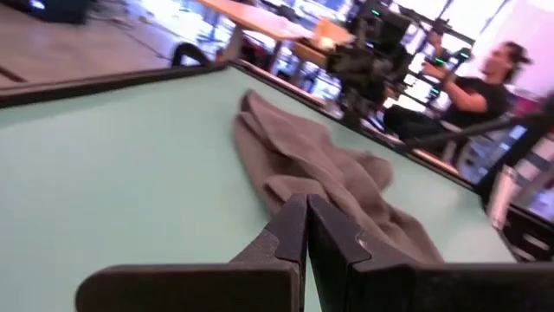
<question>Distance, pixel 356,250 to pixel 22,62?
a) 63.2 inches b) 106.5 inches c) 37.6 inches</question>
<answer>b</answer>
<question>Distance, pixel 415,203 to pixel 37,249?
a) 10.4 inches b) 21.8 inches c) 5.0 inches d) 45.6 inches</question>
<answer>b</answer>
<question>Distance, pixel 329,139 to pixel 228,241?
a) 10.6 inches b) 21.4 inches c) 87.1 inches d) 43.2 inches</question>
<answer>a</answer>
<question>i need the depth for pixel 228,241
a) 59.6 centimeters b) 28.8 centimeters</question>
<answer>b</answer>
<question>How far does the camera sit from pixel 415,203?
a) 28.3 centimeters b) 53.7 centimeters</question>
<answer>b</answer>
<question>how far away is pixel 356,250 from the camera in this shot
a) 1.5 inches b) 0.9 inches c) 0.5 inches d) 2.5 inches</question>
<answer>d</answer>
